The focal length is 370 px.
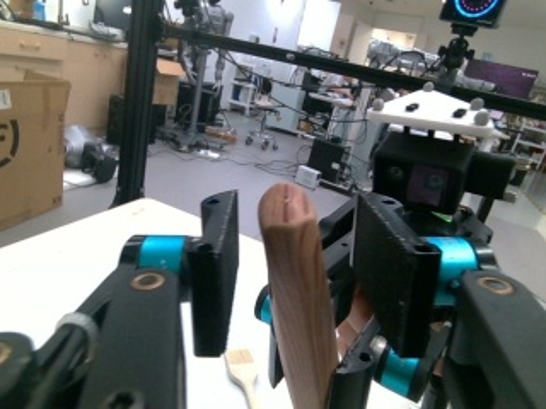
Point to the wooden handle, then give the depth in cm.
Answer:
(297,299), 9.4 cm

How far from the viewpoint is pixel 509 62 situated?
17.571ft

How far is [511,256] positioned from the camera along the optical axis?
2.748 meters

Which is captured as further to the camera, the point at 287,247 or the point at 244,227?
the point at 244,227

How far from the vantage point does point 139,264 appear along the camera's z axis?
83 mm

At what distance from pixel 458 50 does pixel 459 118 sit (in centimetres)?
89.9

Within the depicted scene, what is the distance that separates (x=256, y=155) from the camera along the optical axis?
371.2 cm

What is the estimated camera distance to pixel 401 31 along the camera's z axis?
17.034ft

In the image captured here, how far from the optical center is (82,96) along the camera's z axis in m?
2.844

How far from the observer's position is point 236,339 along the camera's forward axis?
446 millimetres

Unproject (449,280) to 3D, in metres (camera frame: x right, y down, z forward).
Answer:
(0.036, 0.016, 0.078)

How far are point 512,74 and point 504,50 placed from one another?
1.183ft

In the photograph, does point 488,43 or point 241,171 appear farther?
point 488,43

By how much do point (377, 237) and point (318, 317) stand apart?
0.026 metres

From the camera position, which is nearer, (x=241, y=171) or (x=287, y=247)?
(x=287, y=247)

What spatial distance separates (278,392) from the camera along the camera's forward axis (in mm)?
390

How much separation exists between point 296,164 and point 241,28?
2635 millimetres

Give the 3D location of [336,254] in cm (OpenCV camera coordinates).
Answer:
(3.0, 2.4, 17.6)
